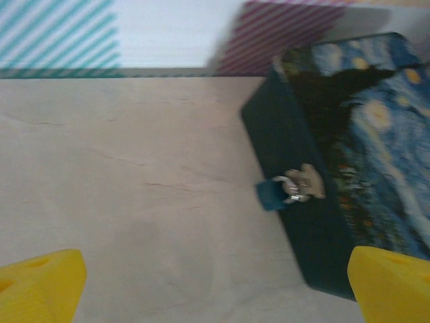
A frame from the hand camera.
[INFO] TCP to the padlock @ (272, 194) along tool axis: 10.6 cm.
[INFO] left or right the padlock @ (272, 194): Right.
